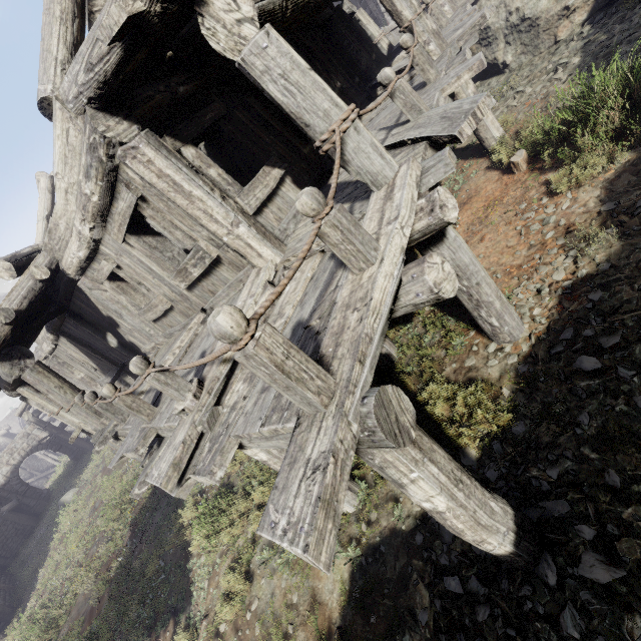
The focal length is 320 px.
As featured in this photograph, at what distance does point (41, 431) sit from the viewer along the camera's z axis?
26.7 metres

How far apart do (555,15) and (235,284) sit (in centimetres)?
907

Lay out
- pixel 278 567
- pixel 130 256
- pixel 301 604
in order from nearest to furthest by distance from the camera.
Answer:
pixel 301 604 < pixel 278 567 < pixel 130 256

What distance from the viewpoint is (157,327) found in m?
7.73

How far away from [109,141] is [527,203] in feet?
19.8

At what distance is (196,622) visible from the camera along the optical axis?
5414 millimetres

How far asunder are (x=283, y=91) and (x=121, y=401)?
420 cm

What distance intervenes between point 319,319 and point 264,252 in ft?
6.53

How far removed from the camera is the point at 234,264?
4910 mm

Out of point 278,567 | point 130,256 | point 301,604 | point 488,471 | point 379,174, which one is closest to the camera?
point 379,174

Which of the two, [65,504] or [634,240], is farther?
[65,504]

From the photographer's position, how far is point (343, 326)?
7.23 feet

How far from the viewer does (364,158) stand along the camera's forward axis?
3.04m

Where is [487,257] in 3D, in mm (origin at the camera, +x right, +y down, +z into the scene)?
(2709, -1017, 5207)

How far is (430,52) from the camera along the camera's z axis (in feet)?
18.9

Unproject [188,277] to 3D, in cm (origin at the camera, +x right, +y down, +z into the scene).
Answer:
(-220, -71, 536)

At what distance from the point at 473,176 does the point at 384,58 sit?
237 inches

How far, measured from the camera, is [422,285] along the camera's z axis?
2.11m

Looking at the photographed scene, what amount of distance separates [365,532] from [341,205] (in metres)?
3.97

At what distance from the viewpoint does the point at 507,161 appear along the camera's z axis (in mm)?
6008

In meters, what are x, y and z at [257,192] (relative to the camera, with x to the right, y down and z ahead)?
(-0.95, -1.95, 4.88)

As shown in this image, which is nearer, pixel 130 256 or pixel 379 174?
pixel 379 174

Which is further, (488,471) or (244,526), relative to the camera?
(244,526)
